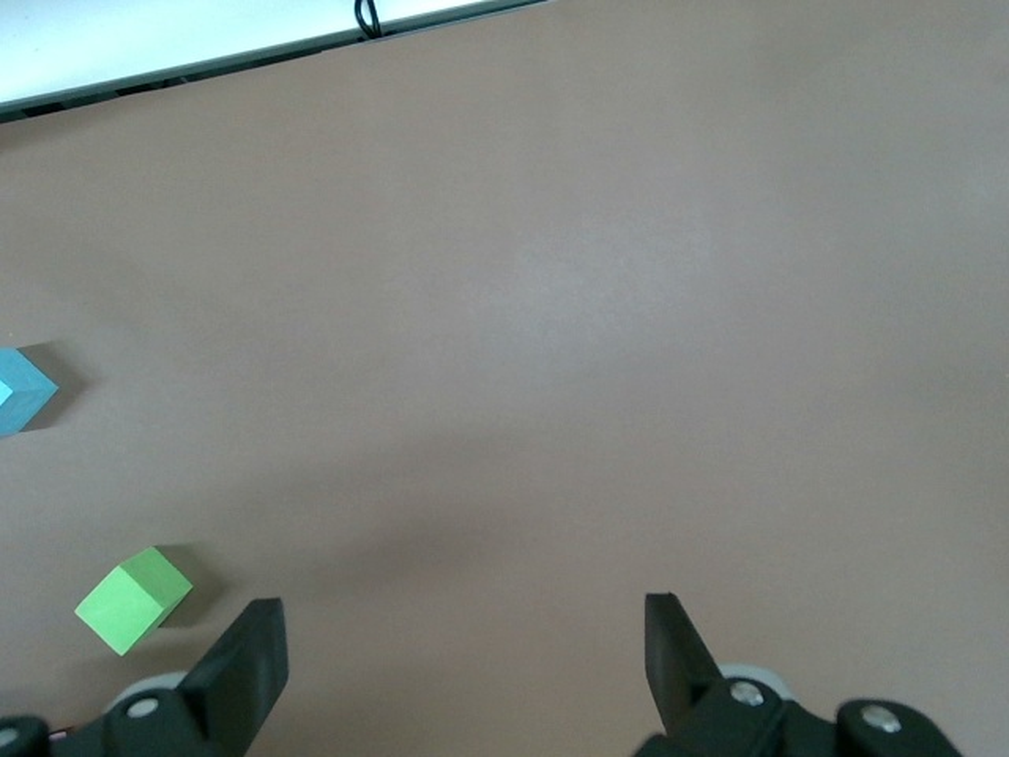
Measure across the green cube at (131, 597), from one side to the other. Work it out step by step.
True size: about 6.4 cm
Edges: (109, 575), (158, 624)
Apparent size = sqrt((158 - 109)^2 + (624 - 575)^2) = 69 px
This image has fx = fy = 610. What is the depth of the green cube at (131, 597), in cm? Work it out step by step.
Depth = focal length * true size / apparent size = 610 * 6.4 / 69 = 56.6 cm
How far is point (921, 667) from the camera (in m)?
0.63
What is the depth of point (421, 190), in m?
0.61
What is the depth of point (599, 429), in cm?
61.9
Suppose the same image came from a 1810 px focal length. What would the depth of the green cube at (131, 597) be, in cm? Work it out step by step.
Depth = focal length * true size / apparent size = 1810 * 6.4 / 69 = 167.9 cm
